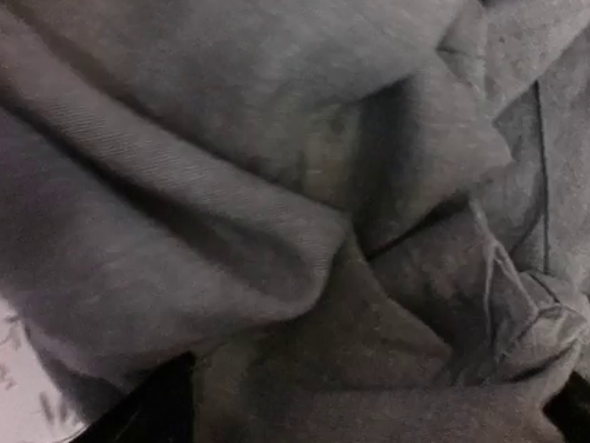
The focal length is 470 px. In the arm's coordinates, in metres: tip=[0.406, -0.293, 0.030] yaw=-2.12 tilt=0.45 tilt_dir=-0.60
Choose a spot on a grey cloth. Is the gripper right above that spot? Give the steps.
Grey cloth: at (426, 115)
Going straight down, the gripper lands at: (364, 391)
Error right in the picture ≈ 0.012 m
Error up in the picture ≈ 0.059 m
Picture right, in the arm's axes = (cos(yaw), sin(yaw)) = (cos(-2.12), sin(-2.12)) = (-0.522, -0.853)
Picture up, in the arm's axes = (-sin(yaw), cos(yaw)) = (0.853, -0.522)
Move = error right × picture right + error up × picture up = 0.012 × (-0.522, -0.853) + 0.059 × (0.853, -0.522) = (0.044, -0.041) m
Goal = tip + move = (0.406, -0.293) + (0.044, -0.041) = (0.450, -0.334) m
Length of the move = √(0.044² + (-0.041)²) = 0.060 m
Lined up (within 0.02 m)? 0.060 ≥ 0.02, so no
